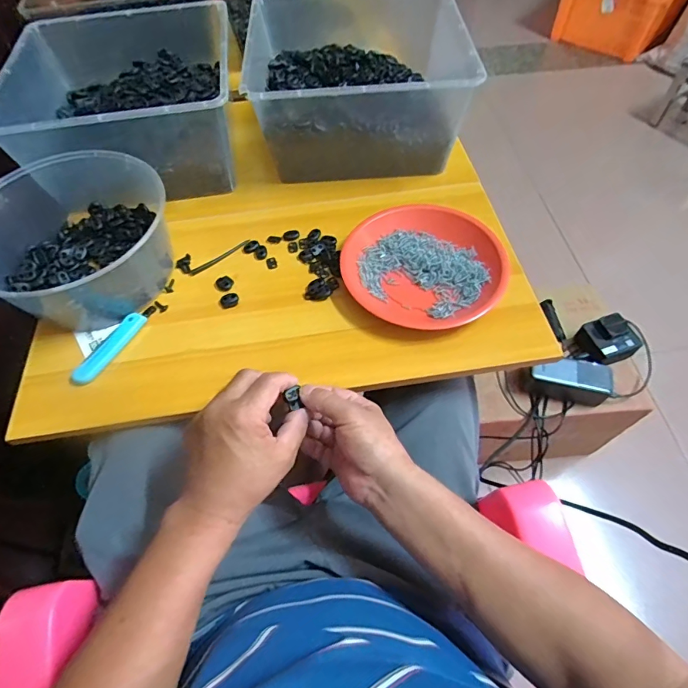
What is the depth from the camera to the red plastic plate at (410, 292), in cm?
54.2
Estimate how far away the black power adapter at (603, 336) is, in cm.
76.6
